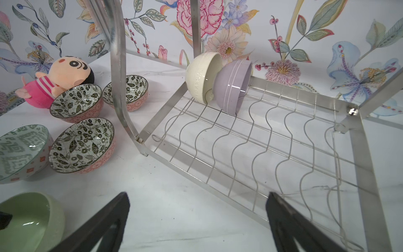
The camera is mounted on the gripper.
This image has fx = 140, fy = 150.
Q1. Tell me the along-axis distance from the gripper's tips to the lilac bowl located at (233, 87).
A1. Around 19.6 cm to go.

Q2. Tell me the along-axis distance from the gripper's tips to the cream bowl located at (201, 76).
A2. Around 22.9 cm to go.

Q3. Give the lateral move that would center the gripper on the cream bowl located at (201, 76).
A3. I'd say 1.5 cm right.

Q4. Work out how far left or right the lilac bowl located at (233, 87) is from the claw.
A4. Estimate: 7.2 cm right.

